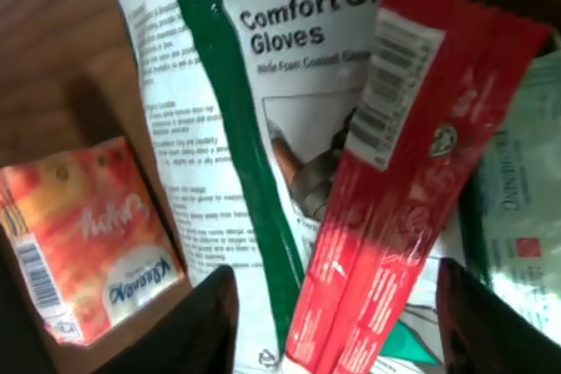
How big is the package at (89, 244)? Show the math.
True size ≈ 7.3 cm
Opposite edges: (51, 156), (122, 320)
Apparent size = sqrt((122 - 51)^2 + (320 - 156)^2) = 179 px
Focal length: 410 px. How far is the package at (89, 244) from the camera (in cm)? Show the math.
Depth = focal length * true size / apparent size = 410 * 7.3 / 179 = 16.7 cm
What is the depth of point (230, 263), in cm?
15.8
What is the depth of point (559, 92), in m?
0.09
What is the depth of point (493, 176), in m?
0.09
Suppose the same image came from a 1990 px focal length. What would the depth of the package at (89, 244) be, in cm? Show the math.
Depth = focal length * true size / apparent size = 1990 * 7.3 / 179 = 81.2 cm
